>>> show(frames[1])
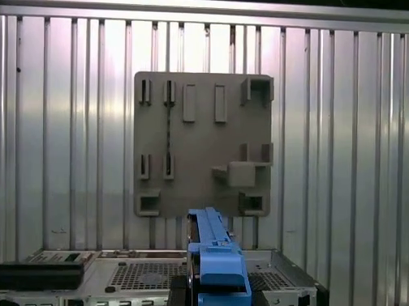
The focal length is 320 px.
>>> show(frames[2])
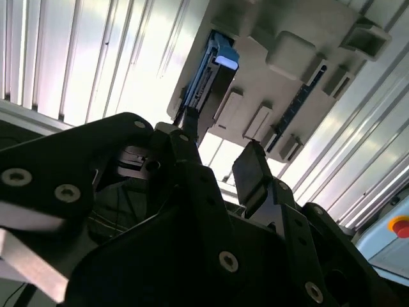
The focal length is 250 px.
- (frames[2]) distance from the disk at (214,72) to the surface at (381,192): 16.3 inches.
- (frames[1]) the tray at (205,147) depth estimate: 19.1 inches.
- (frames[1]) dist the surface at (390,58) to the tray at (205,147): 13.3 inches.
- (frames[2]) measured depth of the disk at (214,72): 7.6 inches.
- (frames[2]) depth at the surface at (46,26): 12.7 inches.
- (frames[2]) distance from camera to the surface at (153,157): 4.1 inches.
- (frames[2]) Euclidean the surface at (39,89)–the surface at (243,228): 15.6 inches.
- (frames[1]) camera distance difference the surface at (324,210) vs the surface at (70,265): 7.0 inches.
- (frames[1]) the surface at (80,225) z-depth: 18.6 inches.
